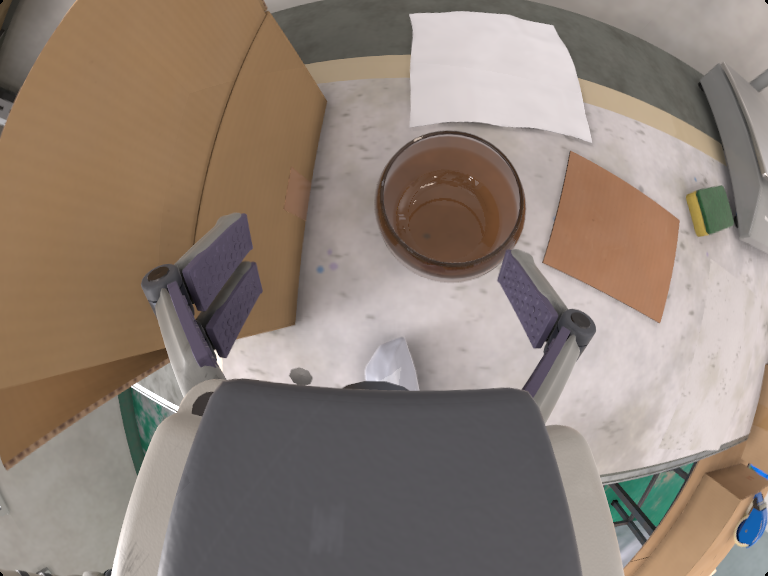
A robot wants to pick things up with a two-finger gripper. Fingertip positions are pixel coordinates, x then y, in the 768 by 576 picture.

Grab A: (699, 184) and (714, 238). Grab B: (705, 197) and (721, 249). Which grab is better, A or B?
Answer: A

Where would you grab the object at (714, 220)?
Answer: [[698, 184], [714, 238]]

